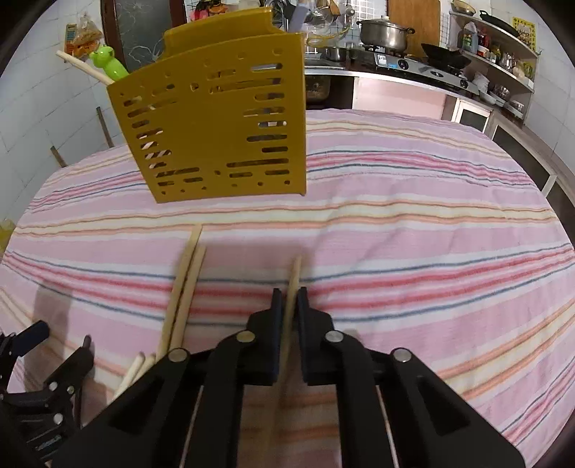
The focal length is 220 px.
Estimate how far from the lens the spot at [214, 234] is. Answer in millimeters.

approximately 163 mm

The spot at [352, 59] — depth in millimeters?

approximately 914 mm

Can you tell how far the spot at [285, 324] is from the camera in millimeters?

approximately 117 mm

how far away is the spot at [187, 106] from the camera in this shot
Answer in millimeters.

approximately 126 mm

